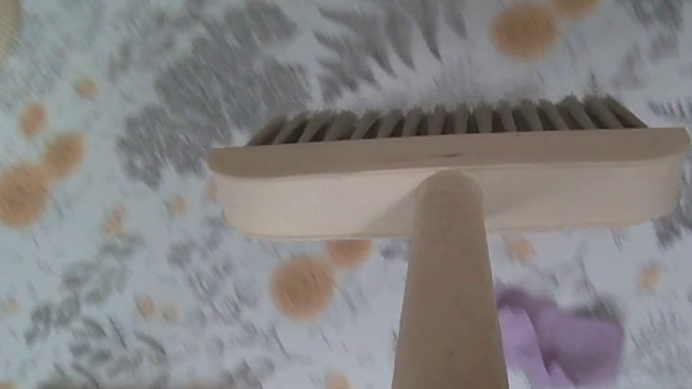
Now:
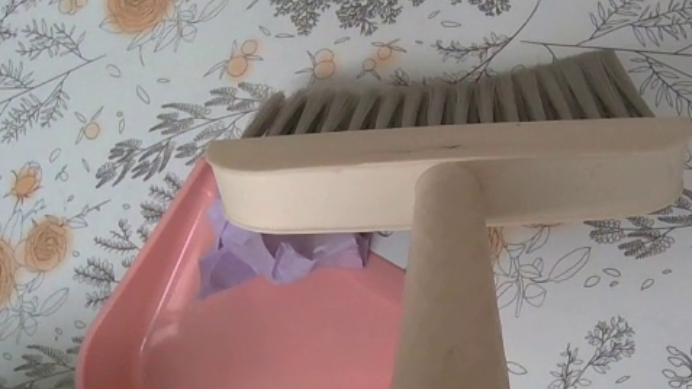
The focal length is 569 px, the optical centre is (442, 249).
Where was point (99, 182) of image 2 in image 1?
[29, 342]
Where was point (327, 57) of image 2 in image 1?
[176, 199]
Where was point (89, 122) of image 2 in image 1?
[7, 301]
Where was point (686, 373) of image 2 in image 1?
hidden
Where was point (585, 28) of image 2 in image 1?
hidden
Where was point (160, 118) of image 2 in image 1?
[64, 280]
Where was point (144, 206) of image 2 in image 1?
[71, 347]
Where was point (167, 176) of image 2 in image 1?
[83, 319]
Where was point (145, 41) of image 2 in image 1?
[35, 228]
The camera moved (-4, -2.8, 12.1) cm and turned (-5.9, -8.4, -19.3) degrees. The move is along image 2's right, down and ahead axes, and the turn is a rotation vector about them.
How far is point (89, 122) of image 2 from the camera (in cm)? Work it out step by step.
In image 1: (7, 301)
Lens distortion: too large to triangulate
Depth by eye ≈ 29.9 cm
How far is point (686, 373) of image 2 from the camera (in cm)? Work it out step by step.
In image 1: hidden, so can't triangulate
Depth by eye ≈ 21.8 cm
